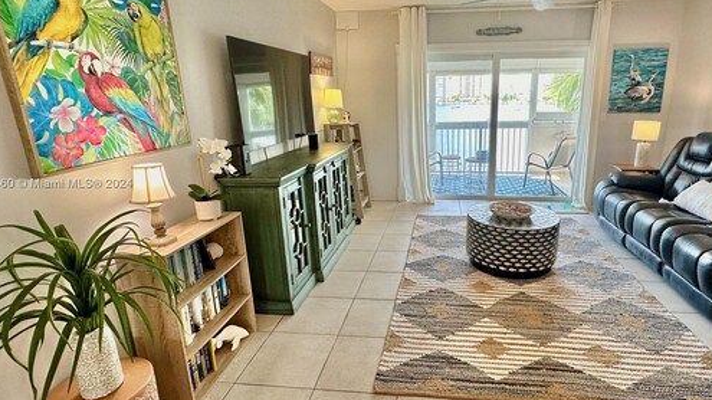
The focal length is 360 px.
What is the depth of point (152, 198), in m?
1.548
